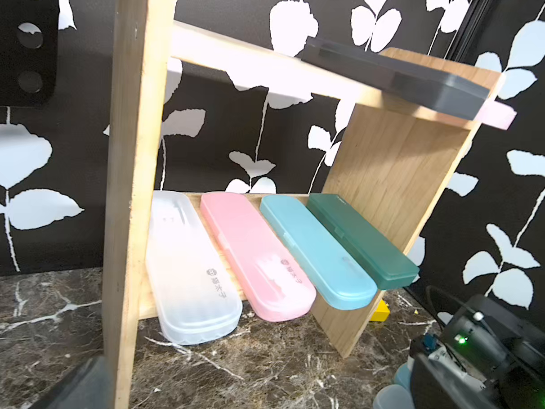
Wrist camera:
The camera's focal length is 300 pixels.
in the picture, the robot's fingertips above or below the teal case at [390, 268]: below
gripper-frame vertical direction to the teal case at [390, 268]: down
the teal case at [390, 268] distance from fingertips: 35 cm
